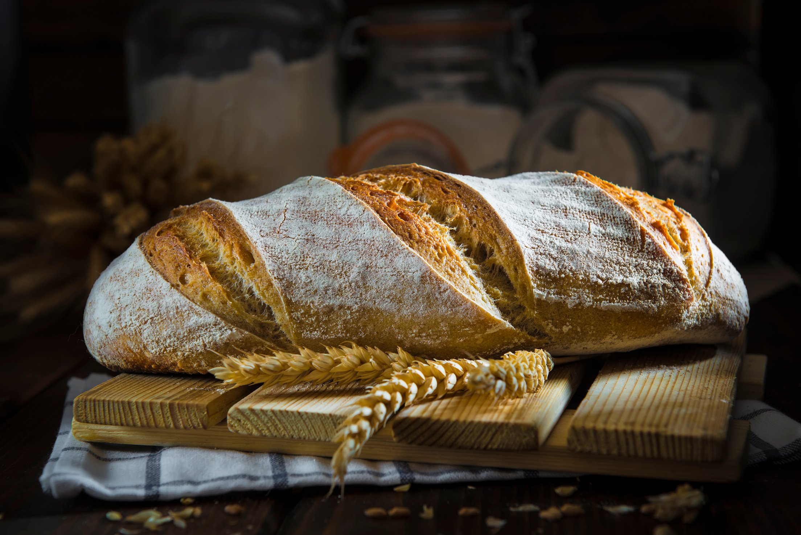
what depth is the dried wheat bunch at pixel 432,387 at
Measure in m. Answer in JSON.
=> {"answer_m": 0.434}
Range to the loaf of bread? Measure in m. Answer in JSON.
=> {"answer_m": 0.470}
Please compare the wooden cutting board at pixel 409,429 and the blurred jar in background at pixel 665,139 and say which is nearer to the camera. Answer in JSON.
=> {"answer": "wooden cutting board"}
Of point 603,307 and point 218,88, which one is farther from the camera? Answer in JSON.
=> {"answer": "point 218,88"}
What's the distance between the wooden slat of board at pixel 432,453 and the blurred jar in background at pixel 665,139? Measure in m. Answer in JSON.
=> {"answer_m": 0.381}
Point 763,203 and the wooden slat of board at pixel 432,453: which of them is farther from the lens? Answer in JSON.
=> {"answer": "point 763,203"}
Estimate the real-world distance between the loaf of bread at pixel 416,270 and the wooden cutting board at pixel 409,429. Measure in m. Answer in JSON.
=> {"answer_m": 0.074}
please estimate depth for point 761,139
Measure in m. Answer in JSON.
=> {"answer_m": 0.764}
